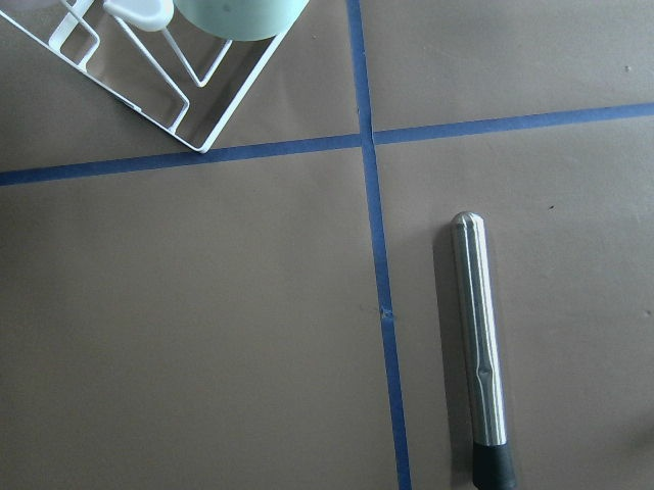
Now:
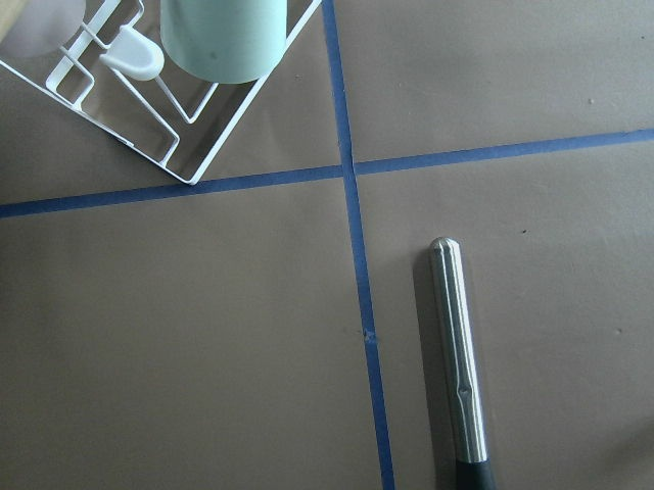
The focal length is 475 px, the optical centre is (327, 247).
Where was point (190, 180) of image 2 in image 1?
[200, 147]
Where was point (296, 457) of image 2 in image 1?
[309, 436]
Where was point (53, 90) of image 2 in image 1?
[57, 49]
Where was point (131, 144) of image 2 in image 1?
[138, 109]
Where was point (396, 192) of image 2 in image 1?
[418, 163]
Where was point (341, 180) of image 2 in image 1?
[360, 149]
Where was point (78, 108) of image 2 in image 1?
[82, 68]
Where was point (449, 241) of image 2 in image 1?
[472, 216]
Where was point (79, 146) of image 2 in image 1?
[84, 110]
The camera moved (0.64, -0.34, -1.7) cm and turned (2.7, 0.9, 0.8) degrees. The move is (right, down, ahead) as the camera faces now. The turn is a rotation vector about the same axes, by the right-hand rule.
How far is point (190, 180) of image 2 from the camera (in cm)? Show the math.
Match in image 1: (200, 147)
Lens distortion: small
Corrected for the turn = (200, 147) rotated by (-2.7, -0.9, -0.8) degrees = (192, 172)
Parallax in y = 172 − 180 = -8 px, too small to triangulate
Estimated depth ≈ 36.4 cm
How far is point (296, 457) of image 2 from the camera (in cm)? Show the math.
Match in image 1: (309, 436)
Lens distortion: small
Corrected for the turn = (309, 436) rotated by (-2.7, -0.9, -0.8) degrees = (304, 463)
Parallax in x = 304 − 296 = 8 px, too small to triangulate
Estimated depth ≈ 37.4 cm
